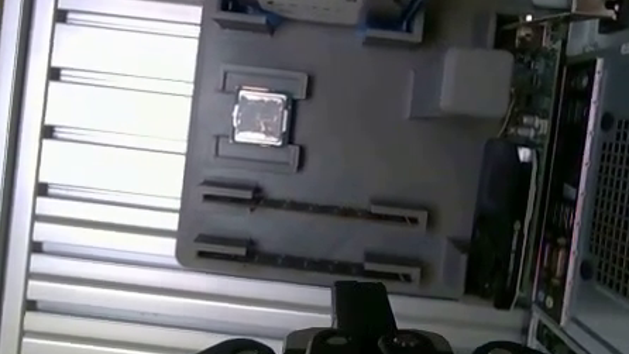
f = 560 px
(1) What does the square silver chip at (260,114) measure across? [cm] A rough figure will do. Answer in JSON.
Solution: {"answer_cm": 4}
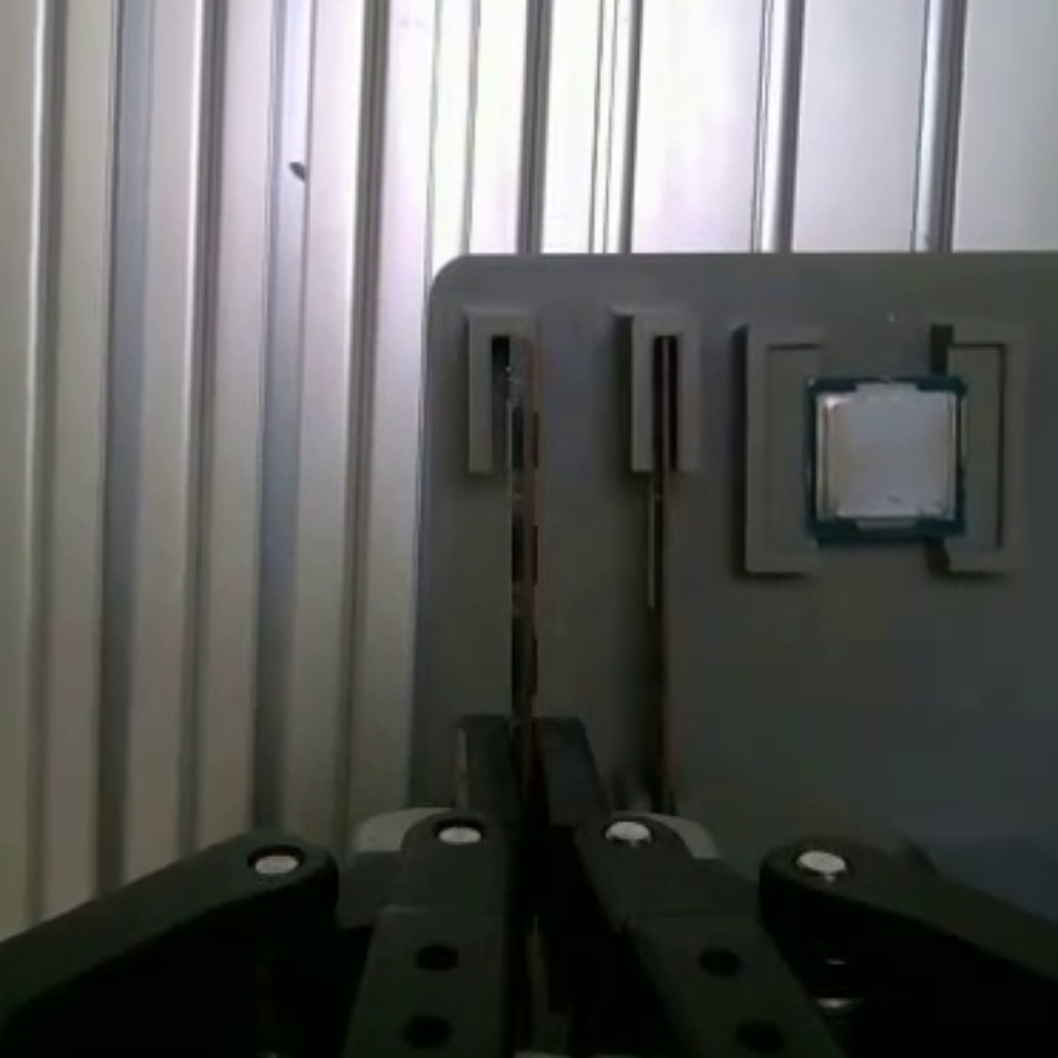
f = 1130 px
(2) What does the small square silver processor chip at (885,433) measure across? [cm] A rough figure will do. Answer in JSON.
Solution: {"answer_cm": 3}
